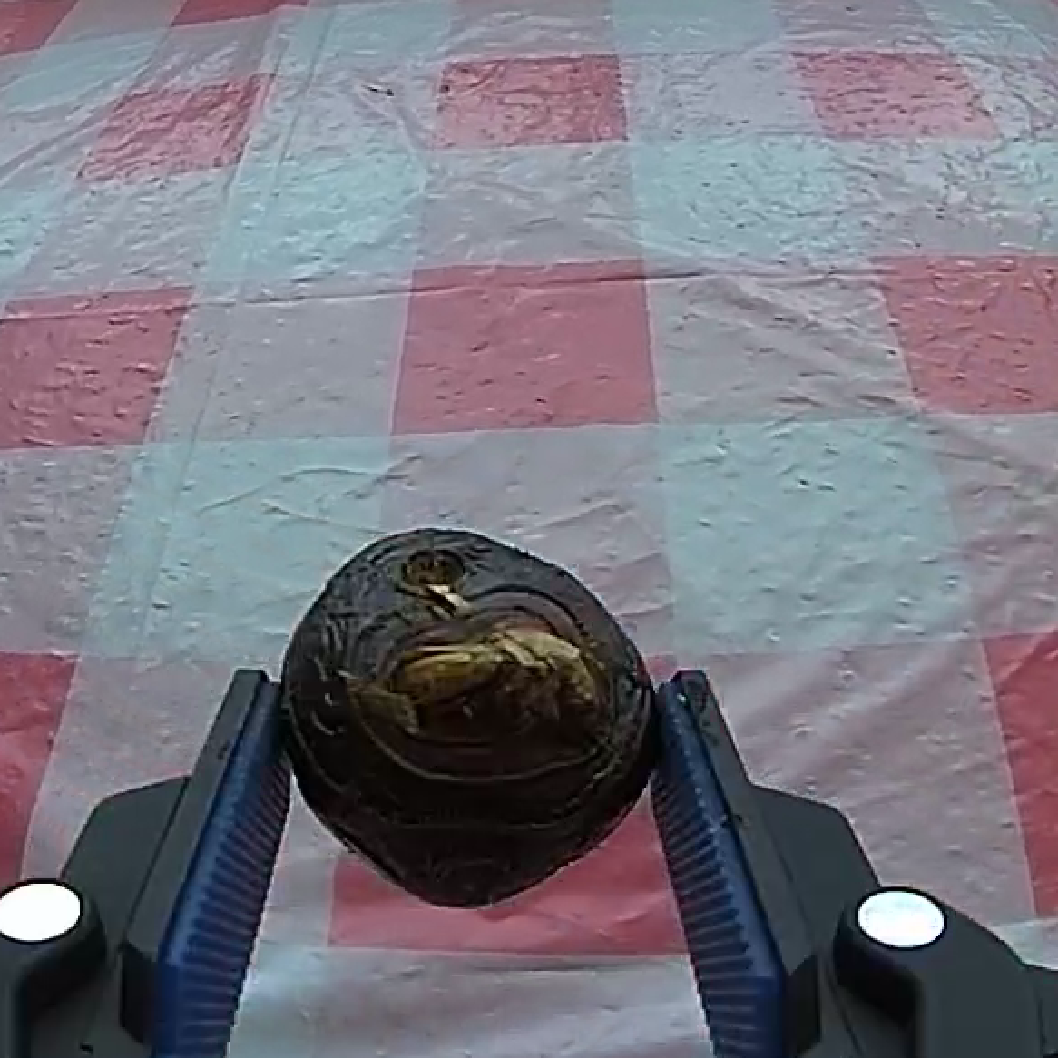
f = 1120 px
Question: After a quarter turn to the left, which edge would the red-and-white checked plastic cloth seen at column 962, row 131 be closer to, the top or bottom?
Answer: top

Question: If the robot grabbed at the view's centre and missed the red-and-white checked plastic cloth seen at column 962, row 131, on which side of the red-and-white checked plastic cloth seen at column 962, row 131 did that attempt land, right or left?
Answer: left

